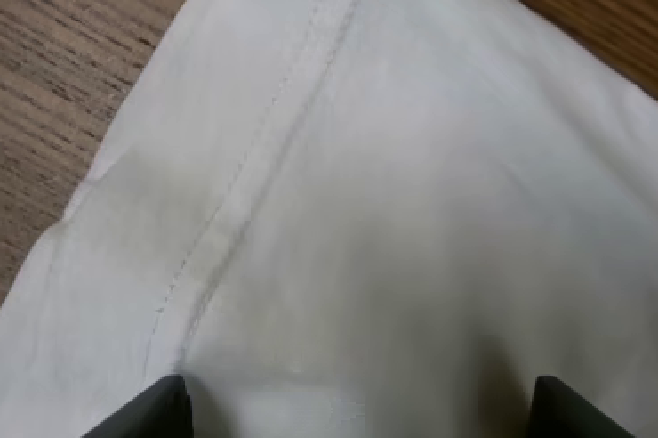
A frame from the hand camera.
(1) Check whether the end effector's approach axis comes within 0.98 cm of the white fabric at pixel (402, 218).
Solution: no
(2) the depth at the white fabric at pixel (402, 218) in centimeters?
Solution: 11.0
